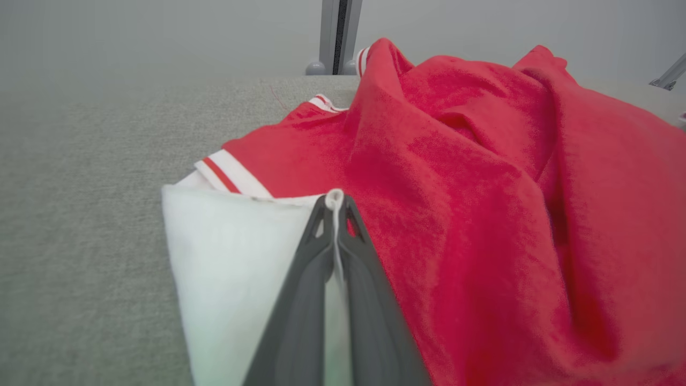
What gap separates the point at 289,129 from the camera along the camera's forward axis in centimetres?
16.3

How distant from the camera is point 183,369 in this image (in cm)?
8.5

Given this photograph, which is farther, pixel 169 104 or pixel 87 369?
pixel 169 104

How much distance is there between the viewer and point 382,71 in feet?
0.50

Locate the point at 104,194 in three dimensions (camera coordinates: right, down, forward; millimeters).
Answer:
(-119, 5, 128)

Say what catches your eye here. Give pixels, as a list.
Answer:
- garment [482,214]

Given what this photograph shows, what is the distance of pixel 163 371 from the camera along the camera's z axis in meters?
0.08

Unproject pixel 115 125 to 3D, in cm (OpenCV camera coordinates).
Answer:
(-14.8, -3.9, 16.7)

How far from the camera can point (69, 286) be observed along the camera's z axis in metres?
0.10

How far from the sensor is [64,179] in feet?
0.44

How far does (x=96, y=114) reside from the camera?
174 mm

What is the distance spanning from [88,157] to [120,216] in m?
0.06

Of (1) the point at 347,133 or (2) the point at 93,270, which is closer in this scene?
(2) the point at 93,270

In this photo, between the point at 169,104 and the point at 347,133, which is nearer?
the point at 347,133

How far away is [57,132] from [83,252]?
10.7cm

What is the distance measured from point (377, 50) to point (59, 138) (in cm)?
20.7

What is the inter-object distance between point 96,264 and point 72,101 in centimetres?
15.5

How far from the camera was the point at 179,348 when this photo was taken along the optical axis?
0.09m
